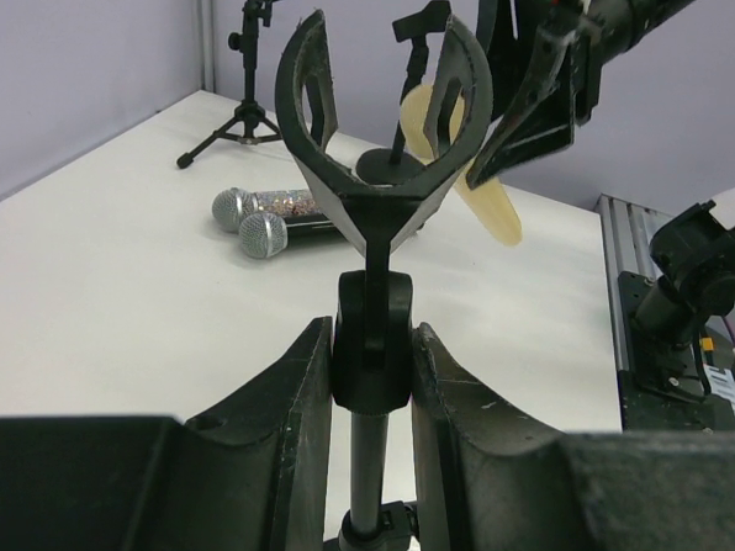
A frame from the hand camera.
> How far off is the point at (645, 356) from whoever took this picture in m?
roughly 0.513 metres
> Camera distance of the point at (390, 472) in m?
roughly 0.381 metres
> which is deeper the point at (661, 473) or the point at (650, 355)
the point at (650, 355)
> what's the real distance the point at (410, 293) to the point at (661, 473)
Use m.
roughly 0.094 metres
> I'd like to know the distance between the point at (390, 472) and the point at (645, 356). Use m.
roughly 0.318 metres
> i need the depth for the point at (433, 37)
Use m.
roughly 0.714 metres
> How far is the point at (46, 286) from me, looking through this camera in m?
roughly 0.461 metres
